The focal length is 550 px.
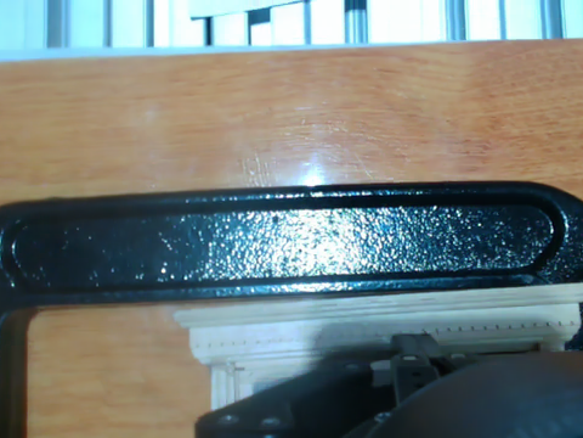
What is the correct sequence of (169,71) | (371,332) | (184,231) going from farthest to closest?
(169,71)
(184,231)
(371,332)

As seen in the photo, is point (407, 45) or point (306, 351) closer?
point (306, 351)

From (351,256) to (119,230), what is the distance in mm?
98

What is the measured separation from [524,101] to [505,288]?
0.092 metres

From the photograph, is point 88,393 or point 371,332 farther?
point 88,393

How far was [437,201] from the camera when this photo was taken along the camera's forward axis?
22.8 centimetres

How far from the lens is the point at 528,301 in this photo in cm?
20.5

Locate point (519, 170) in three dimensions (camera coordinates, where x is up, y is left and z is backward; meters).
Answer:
(0.021, -0.102, -0.242)

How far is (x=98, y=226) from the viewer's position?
0.774 feet

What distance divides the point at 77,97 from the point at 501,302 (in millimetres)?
202

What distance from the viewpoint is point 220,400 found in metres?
0.217

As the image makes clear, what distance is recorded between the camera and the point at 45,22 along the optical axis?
10.26 inches

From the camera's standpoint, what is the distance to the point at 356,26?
254 millimetres

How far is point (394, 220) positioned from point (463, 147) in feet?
0.163

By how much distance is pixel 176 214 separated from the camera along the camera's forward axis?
0.769 ft

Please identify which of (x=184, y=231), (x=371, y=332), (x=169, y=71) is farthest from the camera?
(x=169, y=71)

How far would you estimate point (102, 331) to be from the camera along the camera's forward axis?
24.5 cm

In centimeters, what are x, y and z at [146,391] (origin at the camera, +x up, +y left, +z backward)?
(-7.4, 6.3, -24.2)

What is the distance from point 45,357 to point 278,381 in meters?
0.105

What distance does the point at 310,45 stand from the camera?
25.2 cm

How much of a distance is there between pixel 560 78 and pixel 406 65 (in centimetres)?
7.0

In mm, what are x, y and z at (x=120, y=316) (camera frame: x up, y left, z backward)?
(-43, 74, -245)
